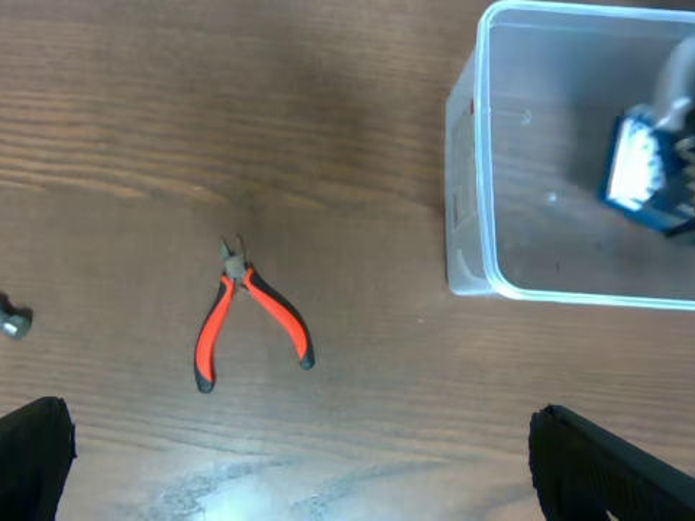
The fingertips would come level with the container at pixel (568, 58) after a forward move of 28.8 cm.
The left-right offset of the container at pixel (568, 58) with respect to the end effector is 18.8 cm right.
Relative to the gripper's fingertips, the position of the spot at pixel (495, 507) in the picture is lower.
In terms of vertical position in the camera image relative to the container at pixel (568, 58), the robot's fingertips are further down.
